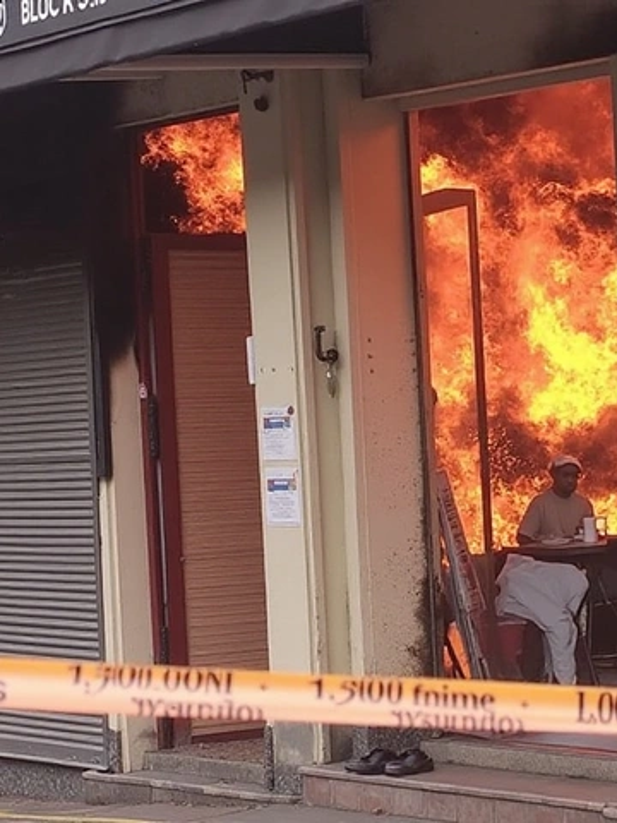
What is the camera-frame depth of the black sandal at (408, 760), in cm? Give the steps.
Opposite edges: (383, 770), (433, 760)
Physical span parallel to the image plane ≈ 23.2 cm
Span in pixels = √((433 − 383)² + (770 − 760)²) = 51 px
Focal length ≈ 2190 px
Distance = focal length × physical span ÷ span in pixels = 2190 × 23.2 ÷ 51 = 996.2 cm
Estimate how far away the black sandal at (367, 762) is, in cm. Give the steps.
Opposite edges: (349, 772), (392, 750)
Physical span parallel to the image plane ≈ 22.3 cm
Span in pixels = √((392 − 349)² + (772 − 750)²) = 48 px
Distance = focal length × physical span ÷ span in pixels = 2190 × 22.3 ÷ 48 = 1017.4 cm
